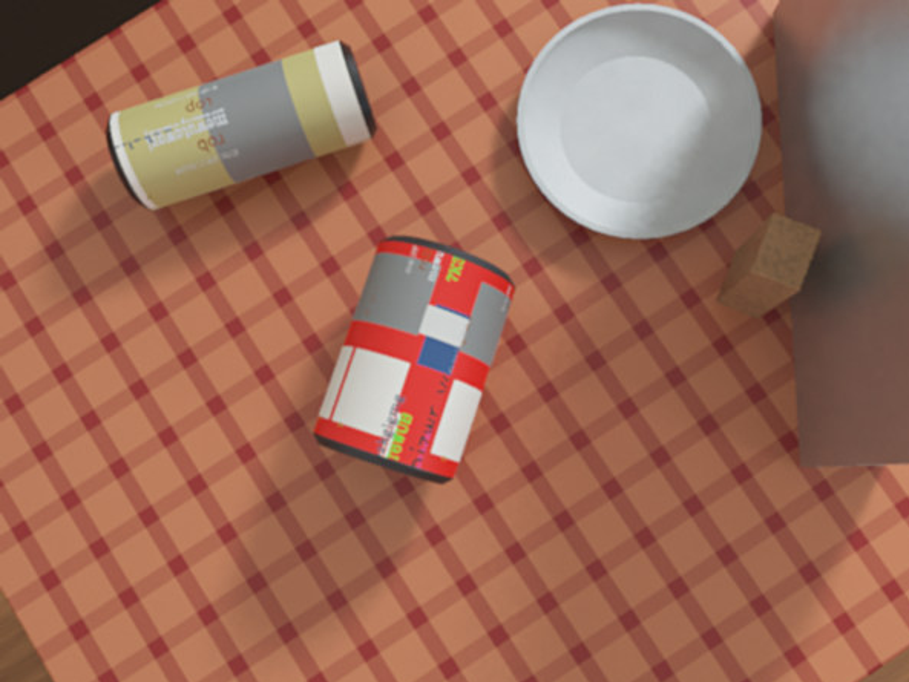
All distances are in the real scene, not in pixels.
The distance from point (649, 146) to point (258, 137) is 21 cm.
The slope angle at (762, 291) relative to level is 90 degrees.
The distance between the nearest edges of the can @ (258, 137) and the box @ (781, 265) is 20 cm.
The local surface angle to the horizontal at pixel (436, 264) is 1 degree.
